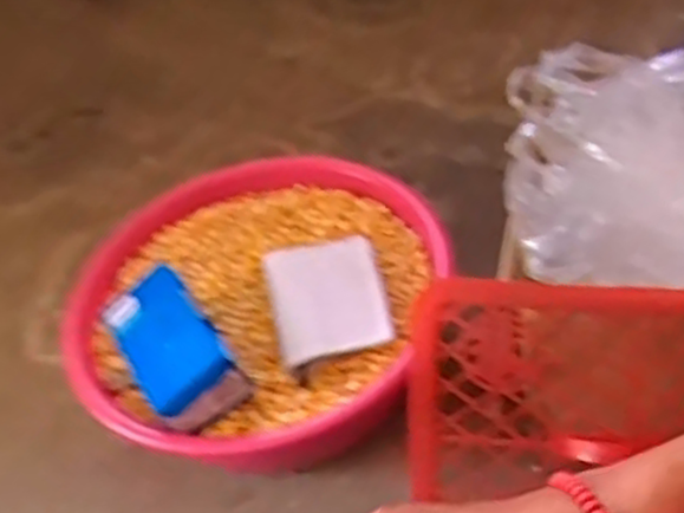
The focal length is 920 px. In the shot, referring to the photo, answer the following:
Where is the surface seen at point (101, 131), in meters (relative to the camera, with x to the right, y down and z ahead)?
(-0.329, -0.172, 1.321)

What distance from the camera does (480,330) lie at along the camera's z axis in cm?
74.0

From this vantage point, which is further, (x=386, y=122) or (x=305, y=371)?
(x=386, y=122)

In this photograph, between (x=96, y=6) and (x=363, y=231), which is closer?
(x=363, y=231)

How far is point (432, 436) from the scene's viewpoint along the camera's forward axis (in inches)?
30.28

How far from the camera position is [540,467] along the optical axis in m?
0.726

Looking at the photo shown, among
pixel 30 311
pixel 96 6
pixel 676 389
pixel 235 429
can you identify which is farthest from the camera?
pixel 96 6

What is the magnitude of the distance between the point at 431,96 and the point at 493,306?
58.5 centimetres

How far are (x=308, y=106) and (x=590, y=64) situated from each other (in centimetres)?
51.3

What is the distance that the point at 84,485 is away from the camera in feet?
2.975

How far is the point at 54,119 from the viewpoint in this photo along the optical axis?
1.348 metres

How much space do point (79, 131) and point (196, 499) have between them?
626 mm

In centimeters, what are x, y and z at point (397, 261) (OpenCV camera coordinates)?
(5.6, 0.5, 91.0)

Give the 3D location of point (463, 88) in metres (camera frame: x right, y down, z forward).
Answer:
(0.171, -0.236, 1.272)

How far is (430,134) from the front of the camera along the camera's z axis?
1.196 m

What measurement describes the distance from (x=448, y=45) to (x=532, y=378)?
0.725 meters

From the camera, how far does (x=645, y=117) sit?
0.826 m

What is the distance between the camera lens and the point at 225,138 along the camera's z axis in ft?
4.216

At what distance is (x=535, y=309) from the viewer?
72.1cm

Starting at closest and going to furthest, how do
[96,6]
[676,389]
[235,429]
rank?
1. [676,389]
2. [235,429]
3. [96,6]

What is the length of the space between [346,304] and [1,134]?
2.435ft

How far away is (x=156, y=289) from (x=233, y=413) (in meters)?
0.134

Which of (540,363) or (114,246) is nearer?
(540,363)
